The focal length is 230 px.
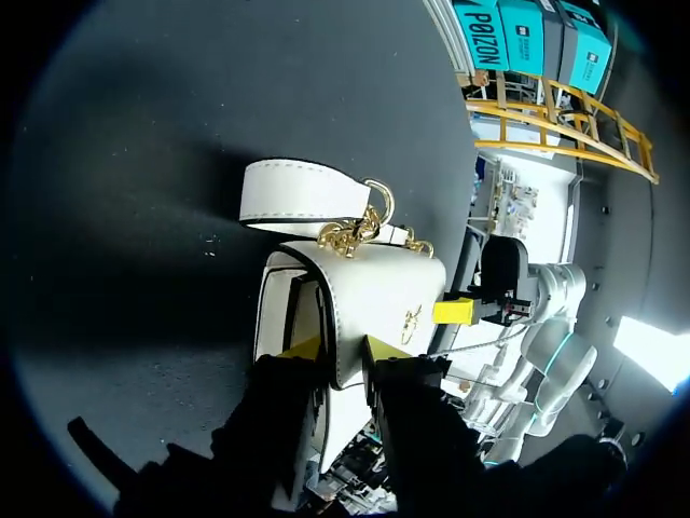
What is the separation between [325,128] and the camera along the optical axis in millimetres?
122

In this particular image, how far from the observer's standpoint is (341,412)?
103 mm

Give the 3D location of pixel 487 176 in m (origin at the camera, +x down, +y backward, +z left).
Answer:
(-1.650, -3.770, -2.915)

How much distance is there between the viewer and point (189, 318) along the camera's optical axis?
85 mm

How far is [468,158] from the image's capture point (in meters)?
0.512

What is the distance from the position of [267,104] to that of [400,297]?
0.460 feet

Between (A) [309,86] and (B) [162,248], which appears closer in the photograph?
(B) [162,248]

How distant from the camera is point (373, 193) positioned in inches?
7.10

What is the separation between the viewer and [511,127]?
7.745 ft

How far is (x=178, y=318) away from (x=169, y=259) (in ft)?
0.092

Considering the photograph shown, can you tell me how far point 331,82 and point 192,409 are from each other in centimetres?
21.6

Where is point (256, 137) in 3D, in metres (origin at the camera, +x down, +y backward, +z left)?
(-0.056, -0.091, 0.041)

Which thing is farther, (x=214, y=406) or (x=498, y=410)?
(x=498, y=410)

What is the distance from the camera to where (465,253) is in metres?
1.013

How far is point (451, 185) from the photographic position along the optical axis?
388mm

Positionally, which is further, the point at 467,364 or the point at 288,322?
the point at 467,364

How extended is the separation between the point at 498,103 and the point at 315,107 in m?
1.417

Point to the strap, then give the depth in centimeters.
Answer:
(307, 193), 7.8 centimeters
